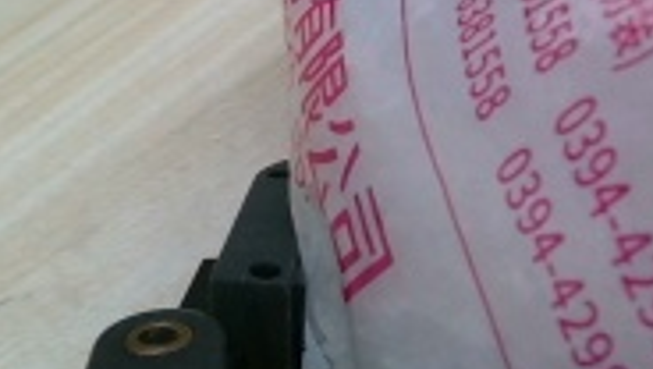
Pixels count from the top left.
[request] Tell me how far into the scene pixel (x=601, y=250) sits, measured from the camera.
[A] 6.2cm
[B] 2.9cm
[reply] A
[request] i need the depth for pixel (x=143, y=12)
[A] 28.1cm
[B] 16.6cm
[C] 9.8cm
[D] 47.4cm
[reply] B
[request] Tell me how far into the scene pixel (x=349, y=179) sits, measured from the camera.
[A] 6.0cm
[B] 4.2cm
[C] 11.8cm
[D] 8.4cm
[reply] D
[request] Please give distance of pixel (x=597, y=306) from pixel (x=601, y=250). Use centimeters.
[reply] 0.5cm
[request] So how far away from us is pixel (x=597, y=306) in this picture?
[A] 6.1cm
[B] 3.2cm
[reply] A
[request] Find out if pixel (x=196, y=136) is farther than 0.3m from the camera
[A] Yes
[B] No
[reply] B
